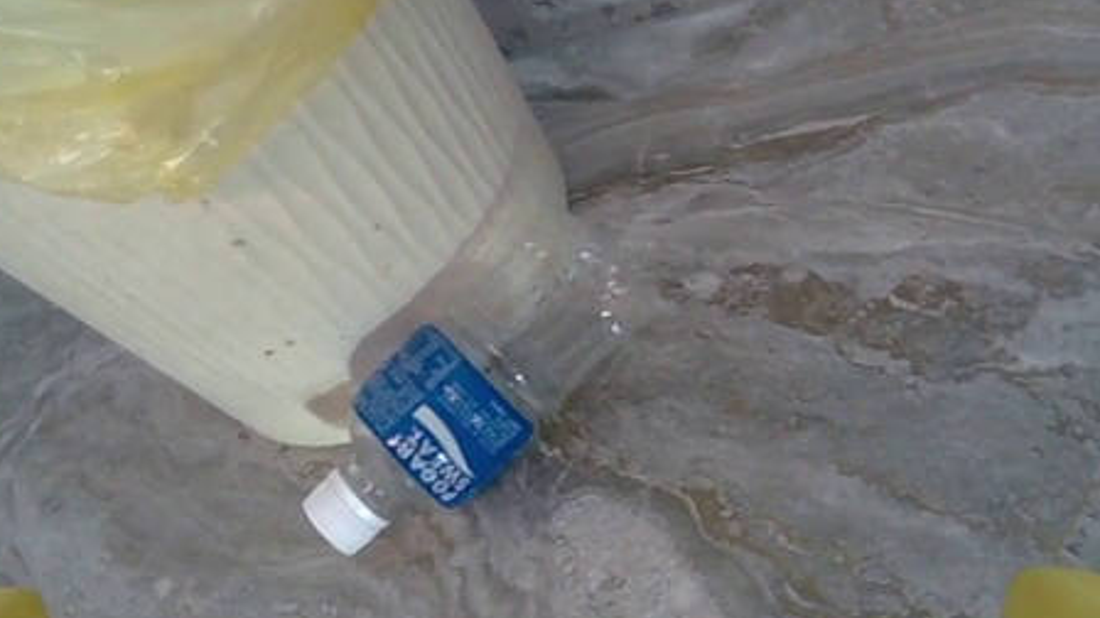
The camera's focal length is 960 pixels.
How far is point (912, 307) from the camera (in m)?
0.358
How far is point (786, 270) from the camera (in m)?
0.396
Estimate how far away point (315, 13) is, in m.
0.299
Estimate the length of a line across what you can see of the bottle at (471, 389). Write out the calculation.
Physical size: about 17.5 cm
Edge pixels: (320, 533), (607, 262)
Size in the image = sqrt((607 - 320)^2 + (533 - 262)^2) = 395 px
